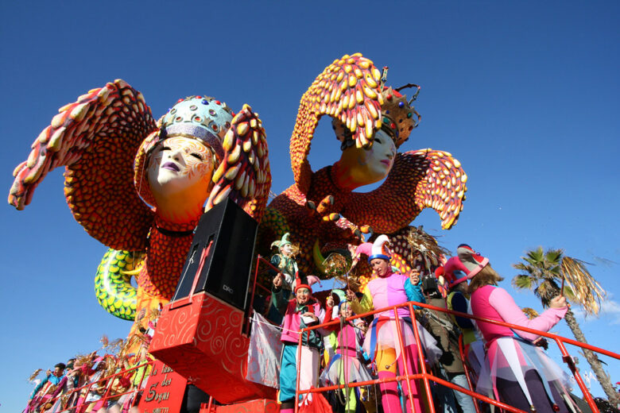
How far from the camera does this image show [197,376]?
3.42m

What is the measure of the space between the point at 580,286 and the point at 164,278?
31.5 feet

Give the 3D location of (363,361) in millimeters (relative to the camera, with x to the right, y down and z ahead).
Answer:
(597, 1728, 3934)

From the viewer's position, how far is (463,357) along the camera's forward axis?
3359 mm

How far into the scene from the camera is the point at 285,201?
7.82 meters

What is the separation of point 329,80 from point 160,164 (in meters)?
3.12

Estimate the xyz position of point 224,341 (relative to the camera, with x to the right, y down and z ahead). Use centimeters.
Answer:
(-81, 128, 335)

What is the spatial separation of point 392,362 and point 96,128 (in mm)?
4965

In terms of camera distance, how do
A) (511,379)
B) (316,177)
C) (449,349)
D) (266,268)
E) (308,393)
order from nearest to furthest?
1. (511,379)
2. (308,393)
3. (449,349)
4. (266,268)
5. (316,177)

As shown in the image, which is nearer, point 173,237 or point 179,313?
point 179,313

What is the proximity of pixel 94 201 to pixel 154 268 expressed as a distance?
1490 mm

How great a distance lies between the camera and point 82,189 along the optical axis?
5.67 m

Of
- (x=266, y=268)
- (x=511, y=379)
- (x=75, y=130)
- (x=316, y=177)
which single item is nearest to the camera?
(x=511, y=379)

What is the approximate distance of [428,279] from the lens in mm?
3834

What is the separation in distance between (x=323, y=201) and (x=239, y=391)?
412 cm

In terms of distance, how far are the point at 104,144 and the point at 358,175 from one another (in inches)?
184

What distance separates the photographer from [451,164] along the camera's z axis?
300 inches

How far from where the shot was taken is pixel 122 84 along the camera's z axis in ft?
17.4

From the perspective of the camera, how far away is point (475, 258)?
320 cm

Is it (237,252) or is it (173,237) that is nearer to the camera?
(237,252)

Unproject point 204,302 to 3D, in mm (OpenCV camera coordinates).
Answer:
(-969, 882, 3256)

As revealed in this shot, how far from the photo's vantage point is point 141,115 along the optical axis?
5922 millimetres
